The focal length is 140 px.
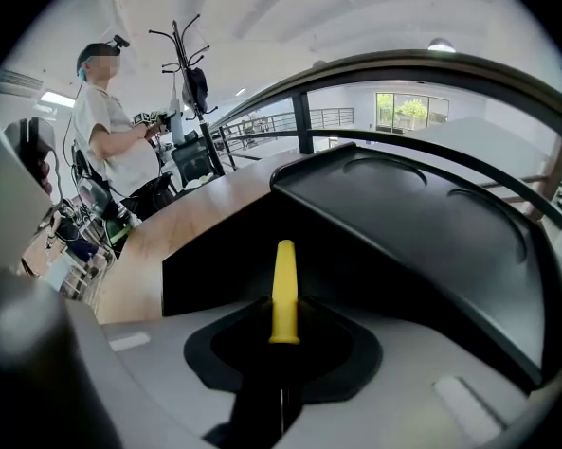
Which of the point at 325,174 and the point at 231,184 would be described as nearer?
the point at 325,174

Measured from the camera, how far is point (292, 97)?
49.9 cm

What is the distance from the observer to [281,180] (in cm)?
15.0

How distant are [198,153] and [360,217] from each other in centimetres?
216.8

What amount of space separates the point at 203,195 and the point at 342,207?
1.227 ft

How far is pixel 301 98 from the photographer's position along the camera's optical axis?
0.482 meters

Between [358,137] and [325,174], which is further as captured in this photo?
[358,137]

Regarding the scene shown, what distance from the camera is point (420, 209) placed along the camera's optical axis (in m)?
0.076

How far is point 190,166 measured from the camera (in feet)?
5.626

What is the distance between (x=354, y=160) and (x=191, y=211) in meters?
0.336

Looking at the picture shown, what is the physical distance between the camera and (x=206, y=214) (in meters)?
0.274

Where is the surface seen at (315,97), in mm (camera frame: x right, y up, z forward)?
(1146, 4501, 4018)

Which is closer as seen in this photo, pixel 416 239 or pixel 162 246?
pixel 416 239

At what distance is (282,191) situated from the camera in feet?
0.434

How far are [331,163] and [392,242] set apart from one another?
127mm

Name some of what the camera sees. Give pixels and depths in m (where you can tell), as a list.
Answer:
- black container [411, 234]: 0.065 m
- yellow handle [285, 290]
- coat rack [184, 60]

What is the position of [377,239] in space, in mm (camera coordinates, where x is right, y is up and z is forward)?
(54, -8, 70)

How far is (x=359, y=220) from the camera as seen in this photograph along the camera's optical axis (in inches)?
3.30
